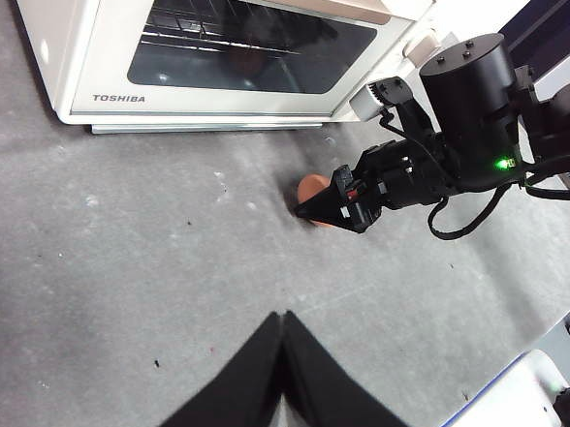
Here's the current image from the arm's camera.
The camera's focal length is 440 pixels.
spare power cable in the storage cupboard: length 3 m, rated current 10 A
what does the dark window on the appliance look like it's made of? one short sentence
It looks like glass.

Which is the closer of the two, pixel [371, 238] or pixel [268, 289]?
pixel [268, 289]

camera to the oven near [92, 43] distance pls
approx. 11.3 inches

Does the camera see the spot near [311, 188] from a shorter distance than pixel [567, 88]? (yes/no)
no

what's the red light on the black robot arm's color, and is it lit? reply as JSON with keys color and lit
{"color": "green", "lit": true}

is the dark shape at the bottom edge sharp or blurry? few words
blurry, out of focus

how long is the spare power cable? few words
3 m

